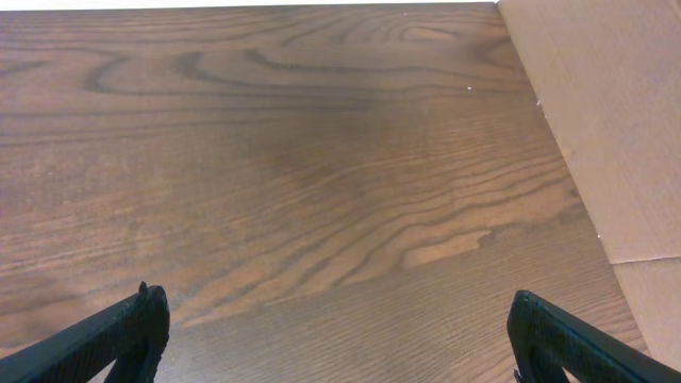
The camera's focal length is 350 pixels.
Prompt: Where along the depth axis is pixel x=57, y=15, counting from the camera? Measure in mm.
Response: Depth: 364 mm.

Prompt: For this image, determine the depth of pixel x=653, y=312. Measure in mm.
Response: I'd estimate 414 mm.

Prompt: Estimate the camera's range to pixel x=268, y=235. Measure in mm.
Response: I'd say 349 mm.

Prompt: Which is the more faraway one, pixel x=348, y=257 or pixel x=329, y=90?
Response: I'd go with pixel x=329, y=90.

Prompt: So how far away from us is pixel x=187, y=327 in this picture? Measure in mm.
Response: Looks like 308 mm.

Prompt: Let me know the depth of pixel x=104, y=262. Measure in mm.
Response: Around 308 mm.

Prompt: distance from pixel x=187, y=327 to pixel x=653, y=312? Measure in mm.
Response: Roughly 528 mm.

